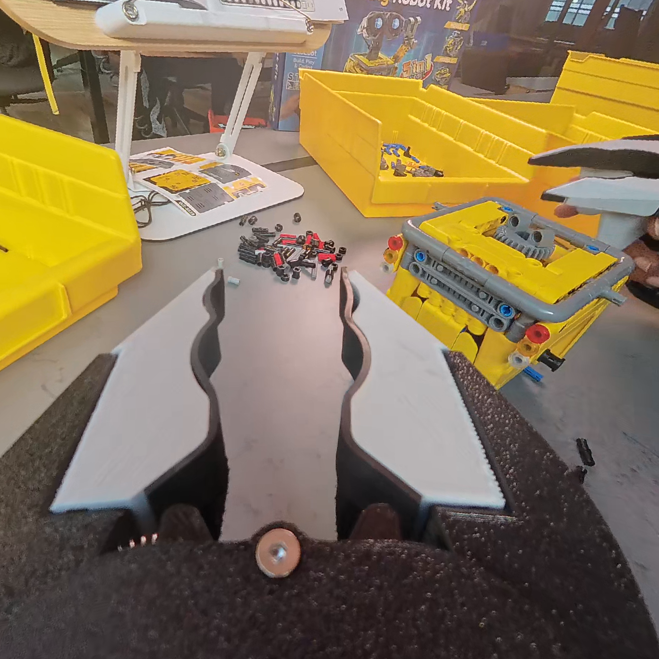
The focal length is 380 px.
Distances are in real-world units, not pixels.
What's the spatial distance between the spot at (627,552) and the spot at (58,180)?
The distance of the spot at (627,552) from the spot at (58,180) is about 384 mm.

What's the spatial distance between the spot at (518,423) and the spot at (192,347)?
The distance of the spot at (518,423) from the spot at (192,347) is about 74 mm.

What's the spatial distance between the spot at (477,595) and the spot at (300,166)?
The distance of the spot at (477,595) from the spot at (300,166) is about 553 mm.

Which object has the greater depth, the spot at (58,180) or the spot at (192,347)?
Comparing the spot at (58,180) with the spot at (192,347), the object at greater depth is the spot at (58,180).

